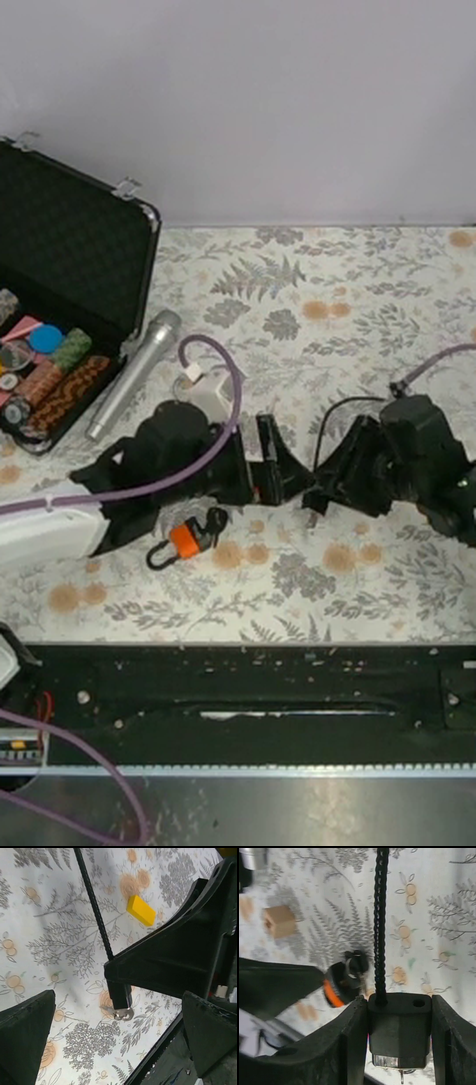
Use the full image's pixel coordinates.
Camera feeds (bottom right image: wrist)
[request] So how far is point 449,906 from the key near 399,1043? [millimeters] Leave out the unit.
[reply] 103
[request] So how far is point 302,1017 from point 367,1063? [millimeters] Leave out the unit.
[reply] 170
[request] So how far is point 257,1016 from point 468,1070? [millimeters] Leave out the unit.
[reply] 191
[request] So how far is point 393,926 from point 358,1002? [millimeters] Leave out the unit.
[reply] 121
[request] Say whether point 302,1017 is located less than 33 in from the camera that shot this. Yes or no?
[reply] Yes.
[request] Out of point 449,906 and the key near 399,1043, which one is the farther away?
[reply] point 449,906
